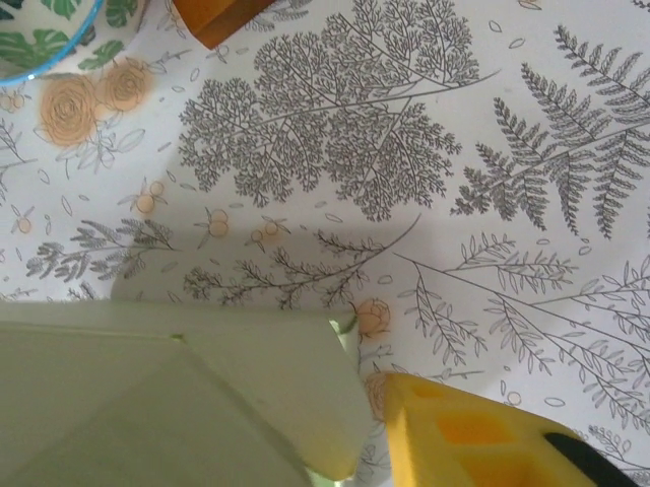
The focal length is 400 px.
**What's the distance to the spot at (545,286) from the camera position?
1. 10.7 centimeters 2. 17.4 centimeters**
2.

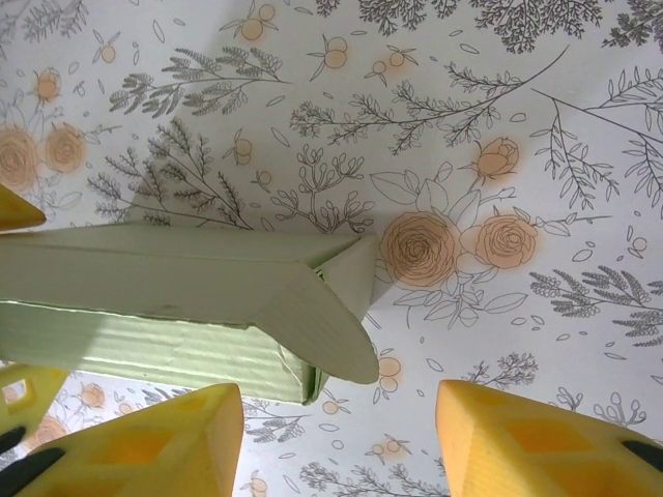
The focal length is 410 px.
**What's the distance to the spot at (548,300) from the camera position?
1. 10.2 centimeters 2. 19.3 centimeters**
2.

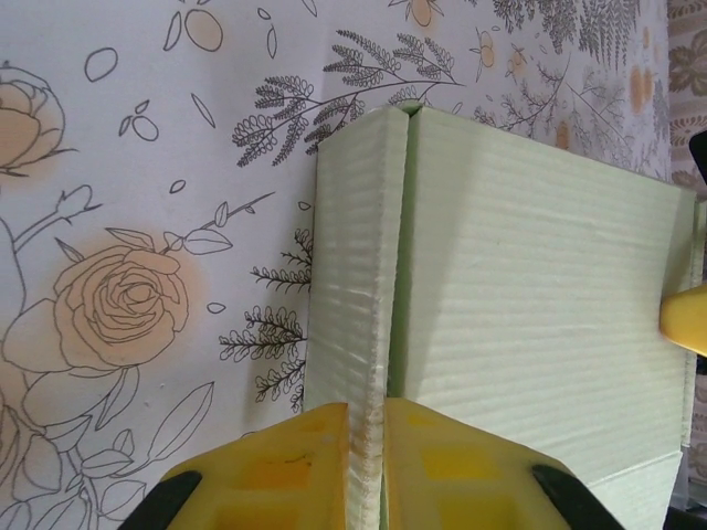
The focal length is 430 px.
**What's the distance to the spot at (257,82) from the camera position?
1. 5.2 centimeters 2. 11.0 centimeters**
2.

